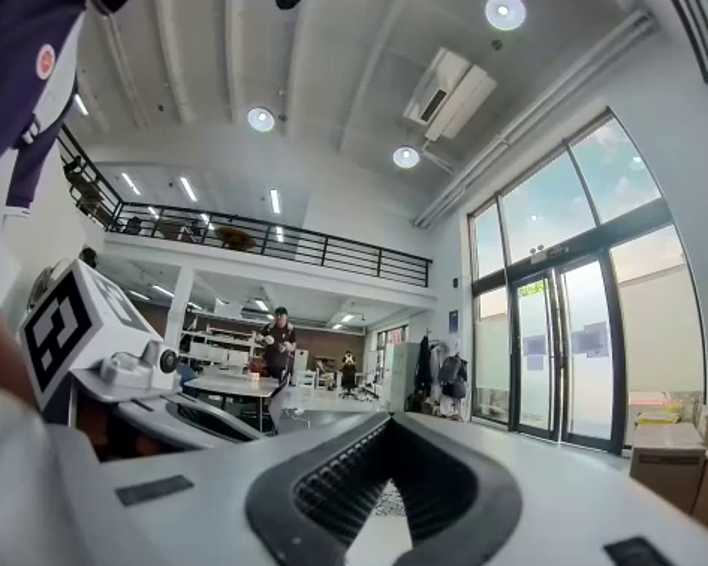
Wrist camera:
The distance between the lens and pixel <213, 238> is 412.5 cm.
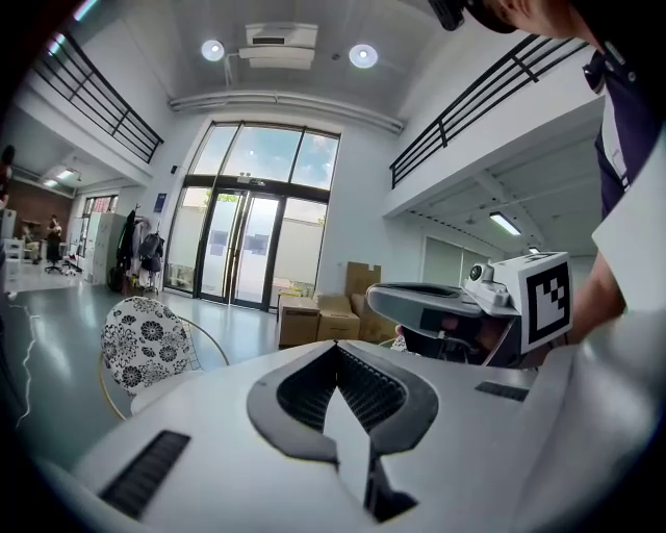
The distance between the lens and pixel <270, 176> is 295.6 cm.
